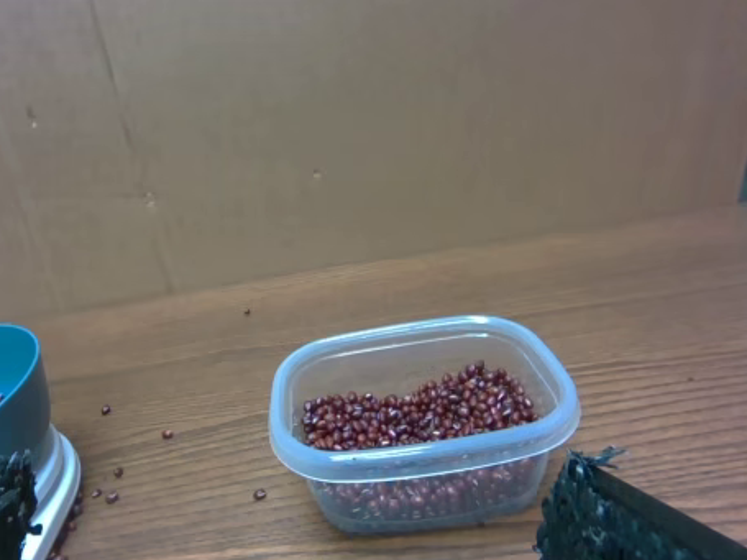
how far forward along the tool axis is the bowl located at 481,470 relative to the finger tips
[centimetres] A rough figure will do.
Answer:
Approx. 13 centimeters.
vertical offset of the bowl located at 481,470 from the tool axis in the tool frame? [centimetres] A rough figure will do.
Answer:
12 centimeters down.
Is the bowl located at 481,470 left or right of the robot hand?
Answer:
Right.
